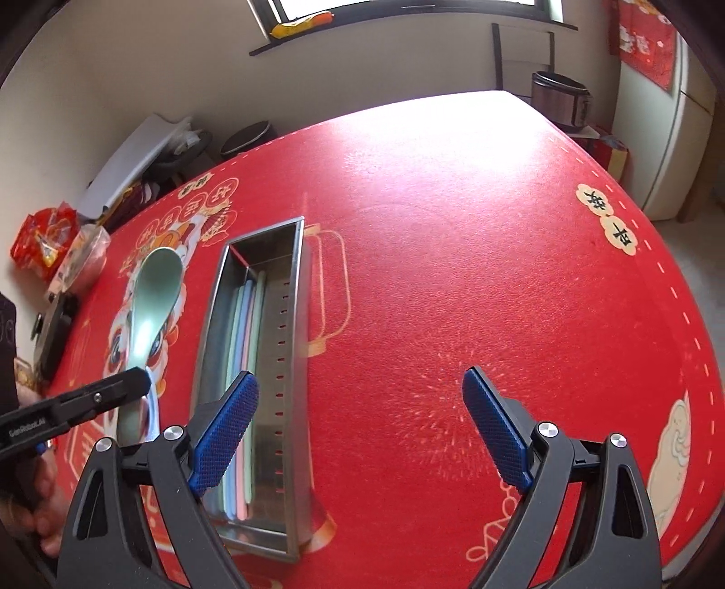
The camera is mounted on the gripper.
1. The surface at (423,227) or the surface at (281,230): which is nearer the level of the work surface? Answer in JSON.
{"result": "surface at (423,227)"}
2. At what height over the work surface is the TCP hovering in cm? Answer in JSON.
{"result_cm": 7.6}
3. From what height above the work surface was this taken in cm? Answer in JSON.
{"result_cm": 20.2}
